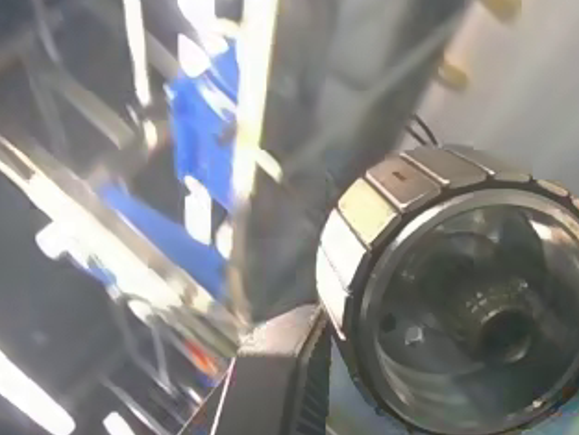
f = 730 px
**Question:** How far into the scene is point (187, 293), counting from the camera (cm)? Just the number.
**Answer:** 92.1

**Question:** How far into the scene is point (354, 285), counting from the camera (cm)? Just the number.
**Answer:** 8.8

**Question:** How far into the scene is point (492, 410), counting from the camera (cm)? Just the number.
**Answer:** 9.3

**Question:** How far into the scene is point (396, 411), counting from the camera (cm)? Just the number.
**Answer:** 9.3

